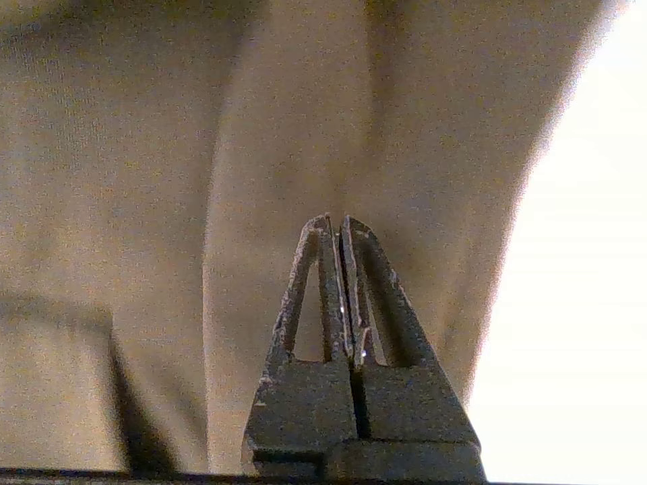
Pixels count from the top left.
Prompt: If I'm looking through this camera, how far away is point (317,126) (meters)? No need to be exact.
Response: Approximately 0.15 m

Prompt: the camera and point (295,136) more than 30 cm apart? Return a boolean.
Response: False

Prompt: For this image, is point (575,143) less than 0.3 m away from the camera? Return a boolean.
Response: True

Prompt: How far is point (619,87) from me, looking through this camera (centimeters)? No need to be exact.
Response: Approximately 13 cm

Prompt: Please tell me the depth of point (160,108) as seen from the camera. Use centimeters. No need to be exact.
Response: Approximately 16 cm

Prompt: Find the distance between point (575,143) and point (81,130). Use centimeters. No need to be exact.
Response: Approximately 18 cm

